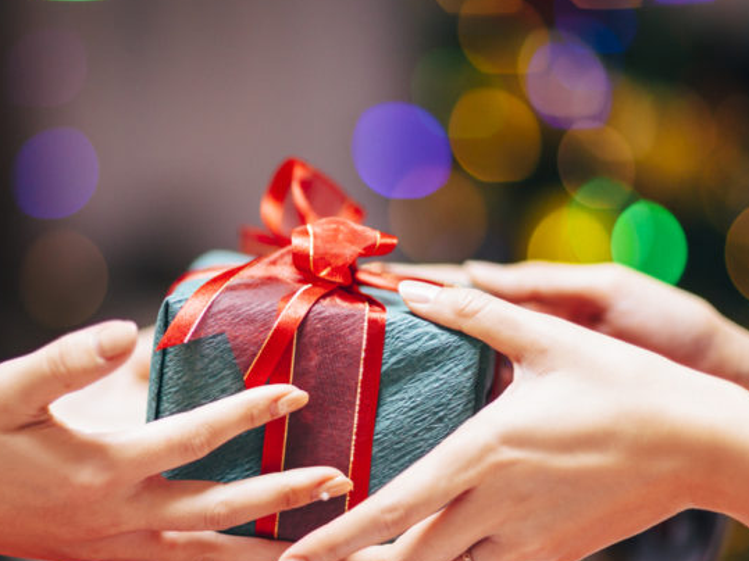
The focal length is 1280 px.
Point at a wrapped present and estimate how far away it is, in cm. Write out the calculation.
Pixel: (314, 350)
Endpoints: (223, 253), (406, 464)
Span in pixels = √((406 - 223)² + (464 - 253)²) = 279 px
Actual span ≈ 9.0 cm
Depth = focal length × actual span / span in pixels = 1280 × 9.0 / 279 = 41.3 cm
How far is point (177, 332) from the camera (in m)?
0.403
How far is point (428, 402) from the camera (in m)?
0.408
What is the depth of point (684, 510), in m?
0.406
